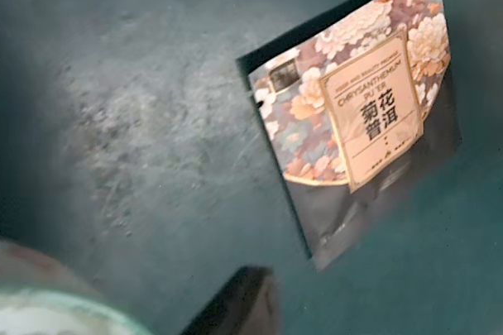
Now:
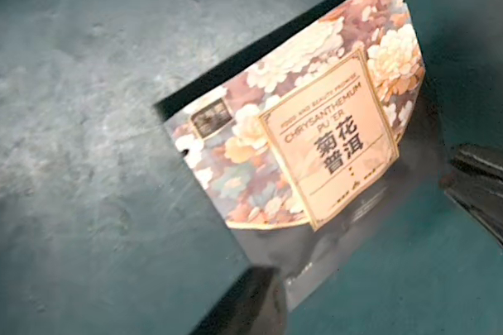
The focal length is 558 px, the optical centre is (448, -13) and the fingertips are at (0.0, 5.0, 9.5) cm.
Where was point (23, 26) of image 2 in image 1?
out of view
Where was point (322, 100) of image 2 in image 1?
[370, 71]
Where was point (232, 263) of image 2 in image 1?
[281, 215]
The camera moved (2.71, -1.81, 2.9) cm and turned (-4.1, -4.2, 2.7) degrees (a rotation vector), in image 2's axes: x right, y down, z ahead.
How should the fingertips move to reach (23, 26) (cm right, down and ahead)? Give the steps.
In image 1: out of view, so can't triangulate
Depth ≈ 12.3 cm
Right of the camera = (x - centre x) × depth / focal length = (23 - 448) × 12.3 / 558 = -9.4 cm
Down from the camera = (y - centre y) × depth / focal length = (26 - (-13)) × 12.3 / 558 = 0.9 cm
From the fingertips = (right, down, depth) - fingertips = (-9.4, 0.9, 12.3) - (0.0, 5.0, 9.5) = (-9.4, -4.1, 2.8) cm
If I closed now, would that point be between the fingertips? no
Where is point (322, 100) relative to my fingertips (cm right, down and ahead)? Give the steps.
In image 1: (370, 71)
Lens distortion: small
Corrected for the turn = (370, 71) rotated by (4.1, 4.2, -2.7) degrees = (415, 33)
Shift in x = 415 - 322 = 93 px
Pixels from centre = 415 - 448 = -33 px
Depth = (focal length × move right - pixels from centre × move ahead) / shift = (558 × 2.71 - (-33) × 2.9) / 93 = (1512.18 - (-95.7)) / 93 = 1607.88 / 93 = 17.3 cm
Right of the camera ≈ -3.9 cm
Down from the camera ≈ 3.3 cm
From the fingertips = (right, down, depth) - fingertips = (-3.9, 3.3, 17.3) - (0.0, 5.0, 9.5) = (-3.9, -1.7, 7.8) cm
If I closed now, would that point be between the fingertips? no
